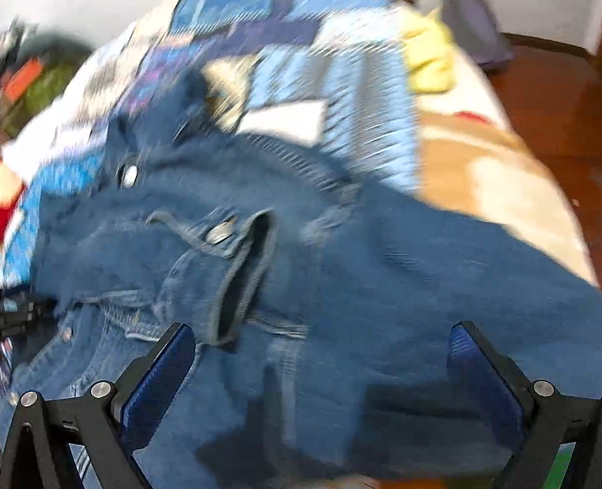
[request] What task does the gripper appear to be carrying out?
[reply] It appears to be handling a piece of clothing on a bed, possibly to fold it or pick it up.
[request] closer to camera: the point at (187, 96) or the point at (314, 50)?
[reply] The point at (187, 96).
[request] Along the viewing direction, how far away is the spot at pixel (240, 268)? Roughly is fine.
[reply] 200 mm.
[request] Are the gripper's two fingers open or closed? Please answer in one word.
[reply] Open
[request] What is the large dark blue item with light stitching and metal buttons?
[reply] A denim garment
